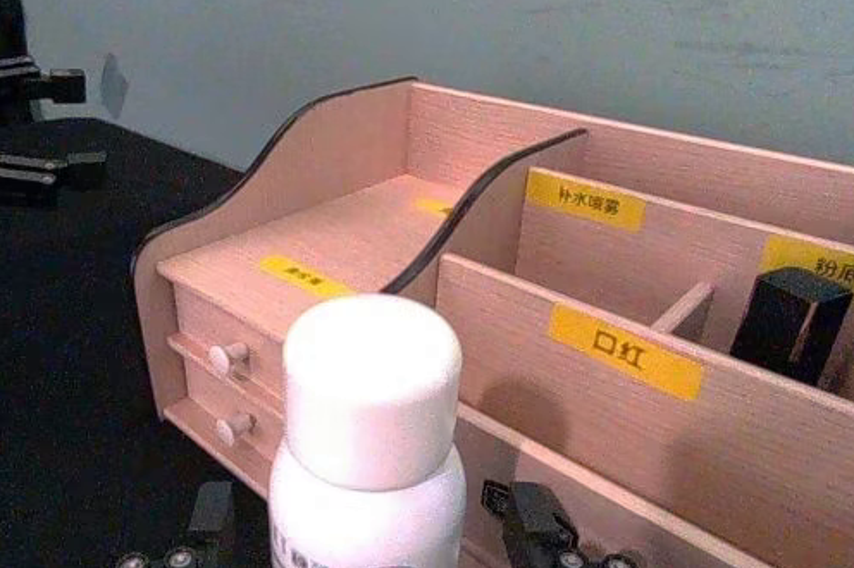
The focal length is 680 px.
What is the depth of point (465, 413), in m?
0.200
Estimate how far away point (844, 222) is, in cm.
25.6
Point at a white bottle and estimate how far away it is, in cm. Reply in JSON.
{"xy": [367, 479], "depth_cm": 13.0}
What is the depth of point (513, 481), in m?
0.191
